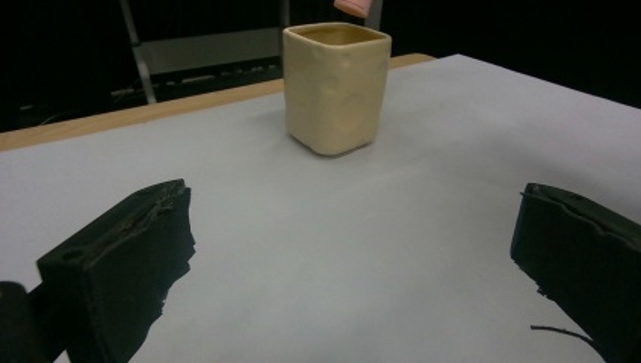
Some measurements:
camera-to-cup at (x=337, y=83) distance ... 28.6 centimetres
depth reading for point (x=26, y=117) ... 149.2 centimetres
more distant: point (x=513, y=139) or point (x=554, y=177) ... Point (x=513, y=139)
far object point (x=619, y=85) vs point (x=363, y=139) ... Point (x=619, y=85)
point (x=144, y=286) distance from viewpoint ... 6.7 centimetres
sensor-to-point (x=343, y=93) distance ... 29.2 centimetres
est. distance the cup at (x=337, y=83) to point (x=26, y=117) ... 183.2 centimetres
